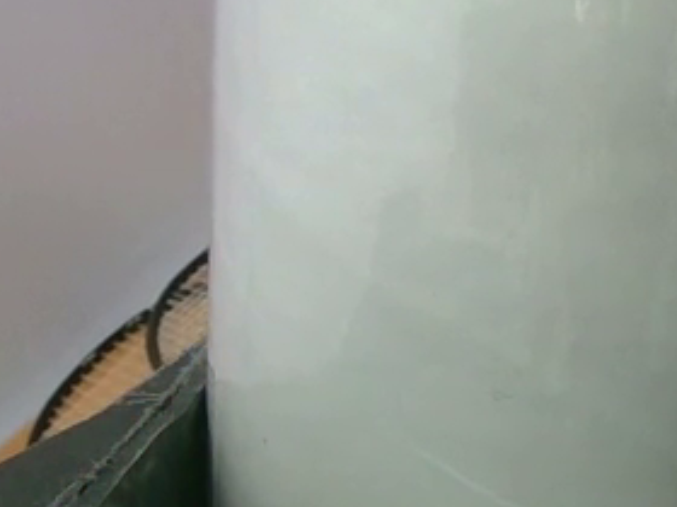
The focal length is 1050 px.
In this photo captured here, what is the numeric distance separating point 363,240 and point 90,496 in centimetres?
3.3

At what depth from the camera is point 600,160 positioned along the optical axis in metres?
0.085

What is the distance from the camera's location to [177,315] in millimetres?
690

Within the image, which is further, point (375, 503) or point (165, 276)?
point (165, 276)

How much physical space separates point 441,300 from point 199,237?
68.4 cm

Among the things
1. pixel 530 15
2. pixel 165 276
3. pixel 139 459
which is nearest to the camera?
pixel 530 15

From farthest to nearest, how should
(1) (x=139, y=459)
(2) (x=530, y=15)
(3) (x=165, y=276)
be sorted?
(3) (x=165, y=276) > (1) (x=139, y=459) > (2) (x=530, y=15)

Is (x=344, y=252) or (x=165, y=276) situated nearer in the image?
(x=344, y=252)

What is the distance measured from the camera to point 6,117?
0.680 metres

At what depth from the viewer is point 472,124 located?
86mm

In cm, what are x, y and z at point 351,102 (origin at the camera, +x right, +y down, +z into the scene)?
(0.1, -1.3, 8.9)

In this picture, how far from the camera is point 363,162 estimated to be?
0.089 metres

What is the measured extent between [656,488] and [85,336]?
2.195 feet

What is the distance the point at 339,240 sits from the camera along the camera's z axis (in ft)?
0.299

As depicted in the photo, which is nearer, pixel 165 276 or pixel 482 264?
pixel 482 264

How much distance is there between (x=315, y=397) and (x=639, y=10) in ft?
0.143

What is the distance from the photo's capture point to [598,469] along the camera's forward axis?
0.296 ft

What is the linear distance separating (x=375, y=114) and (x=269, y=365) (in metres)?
0.026

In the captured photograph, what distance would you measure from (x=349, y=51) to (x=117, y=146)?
0.651 m

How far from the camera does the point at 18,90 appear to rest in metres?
0.681

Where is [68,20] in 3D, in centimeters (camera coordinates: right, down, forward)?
(-16.7, -14.8, 69.0)

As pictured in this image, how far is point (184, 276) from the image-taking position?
28.19 inches

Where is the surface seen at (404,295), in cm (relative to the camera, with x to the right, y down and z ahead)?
(0.6, 0.4, 8.9)
